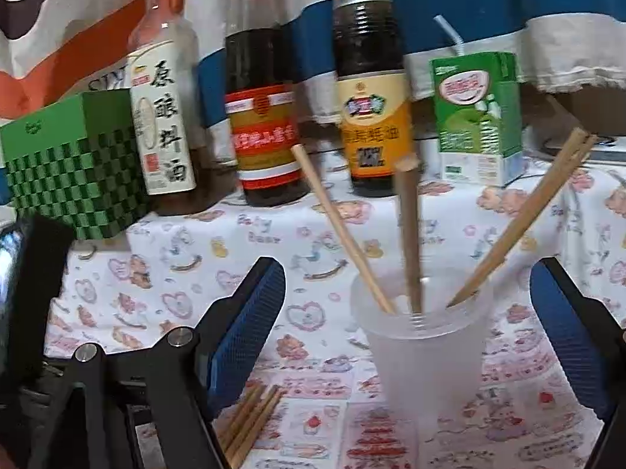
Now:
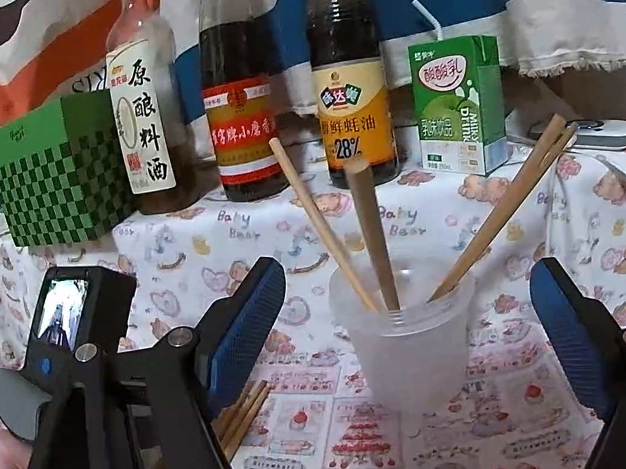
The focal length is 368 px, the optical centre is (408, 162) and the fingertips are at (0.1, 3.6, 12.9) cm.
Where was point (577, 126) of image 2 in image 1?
[595, 141]
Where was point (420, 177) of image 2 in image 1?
[439, 188]
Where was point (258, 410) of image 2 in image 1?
[270, 414]
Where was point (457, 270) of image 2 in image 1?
[476, 278]
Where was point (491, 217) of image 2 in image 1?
[510, 227]
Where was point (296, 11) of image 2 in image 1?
[322, 21]
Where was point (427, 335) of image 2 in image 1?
[446, 339]
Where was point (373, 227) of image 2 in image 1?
[411, 231]
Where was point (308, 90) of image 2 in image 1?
[330, 100]
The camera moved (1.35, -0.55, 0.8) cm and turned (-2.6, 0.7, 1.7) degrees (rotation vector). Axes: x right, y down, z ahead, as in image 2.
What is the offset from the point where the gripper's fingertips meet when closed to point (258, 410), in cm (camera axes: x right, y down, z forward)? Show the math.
Match in image 1: (270, 414)
Lens distortion: too large to triangulate
Depth by eye ≈ 22.8 cm
Right of the camera ≈ -12.1 cm
Down from the camera ≈ 20.0 cm
From the fingertips = (right, down, depth) − fingertips = (-12.1, 20.0, 22.8) − (0.1, 3.6, 12.9) = (-12.2, 16.4, 9.9) cm
Between the fingers? no
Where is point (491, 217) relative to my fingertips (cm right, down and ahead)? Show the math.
Match in image 1: (510, 227)
Lens distortion: too large to triangulate
Depth by eye ≈ 21.0 cm
Right of the camera = (x − centre x) × depth / focal length = (491 − 408) × 21.0 / 368 = 4.7 cm
Down from the camera = (y − centre y) × depth / focal length = (217 − 162) × 21.0 / 368 = 3.1 cm
From the fingertips = (right, down, depth) − fingertips = (4.7, 3.1, 21.0) − (0.1, 3.6, 12.9) = (4.6, -0.5, 8.1) cm
Between the fingers? no
